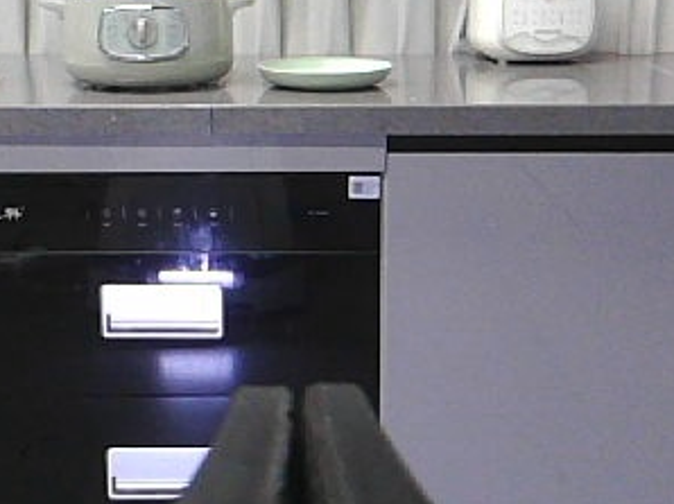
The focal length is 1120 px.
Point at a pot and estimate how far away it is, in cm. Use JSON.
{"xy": [123, 41], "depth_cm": 151.8}
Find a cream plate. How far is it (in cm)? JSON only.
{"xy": [313, 71], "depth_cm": 162.5}
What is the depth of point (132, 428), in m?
1.563
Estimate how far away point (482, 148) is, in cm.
146.9
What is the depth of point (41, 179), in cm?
148.2
